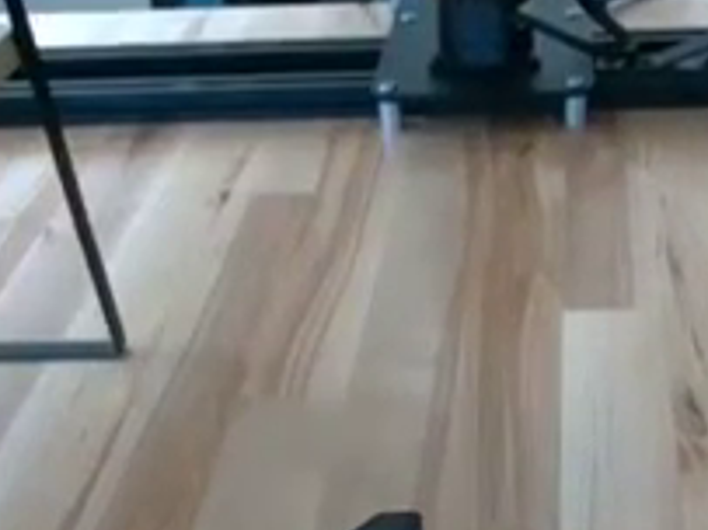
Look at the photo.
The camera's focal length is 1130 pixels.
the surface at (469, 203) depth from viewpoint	23.4in
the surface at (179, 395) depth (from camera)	19.2in
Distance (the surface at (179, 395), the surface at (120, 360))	1.7in
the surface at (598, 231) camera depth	21.8in
